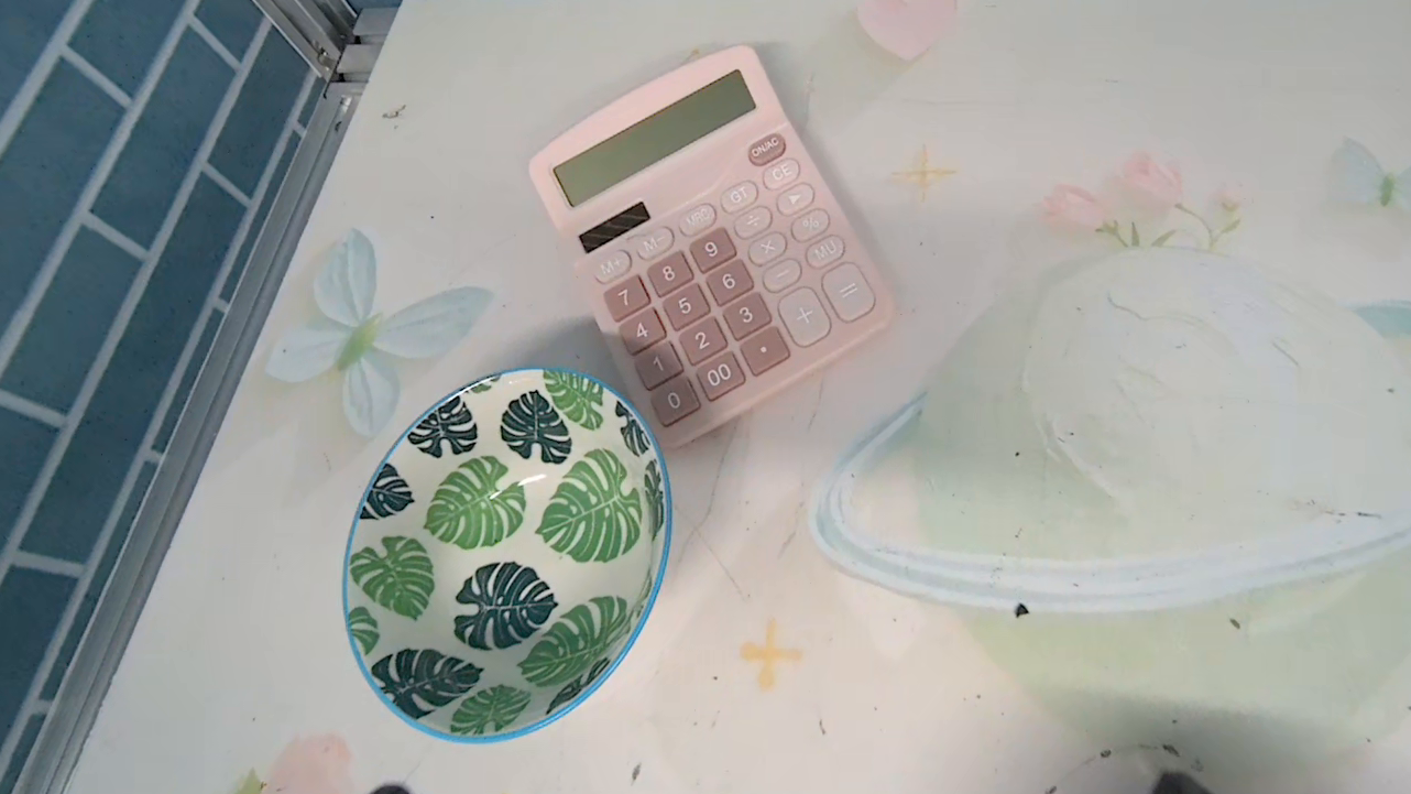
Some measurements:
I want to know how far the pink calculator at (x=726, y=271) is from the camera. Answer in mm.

Approximately 325 mm

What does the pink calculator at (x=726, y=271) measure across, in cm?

Approximately 11.5 cm

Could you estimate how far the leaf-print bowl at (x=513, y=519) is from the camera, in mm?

Approximately 309 mm

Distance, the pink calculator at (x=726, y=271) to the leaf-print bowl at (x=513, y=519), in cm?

Approximately 13.2 cm

